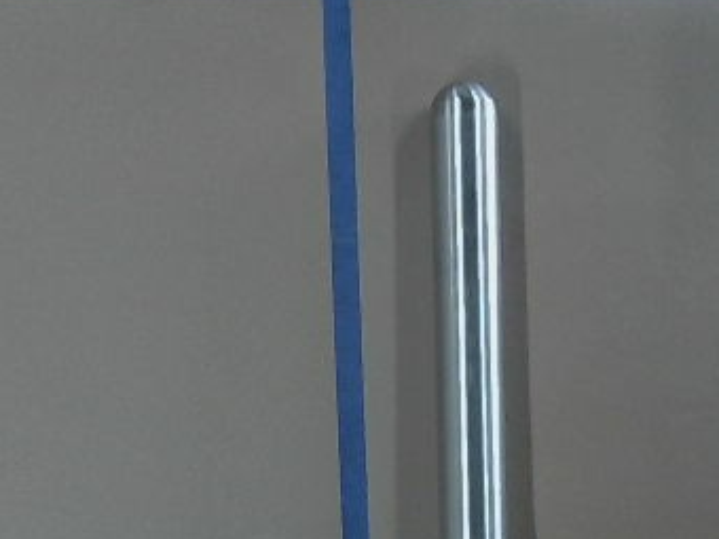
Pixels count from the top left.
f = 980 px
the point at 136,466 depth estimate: 35.4cm
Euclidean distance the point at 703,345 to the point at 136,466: 21.4cm
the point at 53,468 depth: 35.3cm
